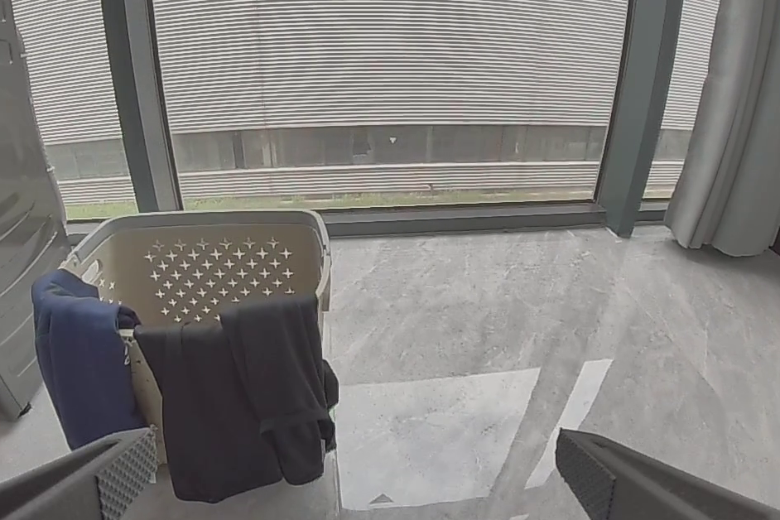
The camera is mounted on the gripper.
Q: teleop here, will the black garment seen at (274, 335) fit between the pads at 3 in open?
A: No.
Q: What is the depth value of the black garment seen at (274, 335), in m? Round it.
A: 0.46
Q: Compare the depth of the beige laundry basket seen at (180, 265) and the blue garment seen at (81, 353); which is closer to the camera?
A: blue garment
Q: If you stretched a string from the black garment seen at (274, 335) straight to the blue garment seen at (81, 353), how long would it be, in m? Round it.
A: 0.24
